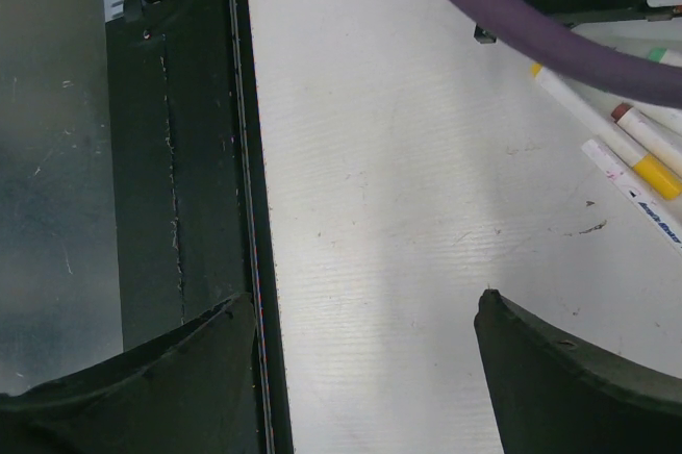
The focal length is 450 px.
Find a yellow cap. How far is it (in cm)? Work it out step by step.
Pixel: (648, 168)
Endpoints: (641, 160), (678, 195)
Span in pixels = sqrt((678 - 641)**2 + (195 - 160)**2) = 51 px
Physical span ~ 3.1 cm
Distance = focal length * physical span / span in pixels = 450 * 3.1 / 51 = 27.4 cm
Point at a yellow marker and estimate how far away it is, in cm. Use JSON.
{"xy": [608, 131], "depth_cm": 28.5}
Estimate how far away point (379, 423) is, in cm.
32.9
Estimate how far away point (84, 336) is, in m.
0.415
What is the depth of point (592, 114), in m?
0.289
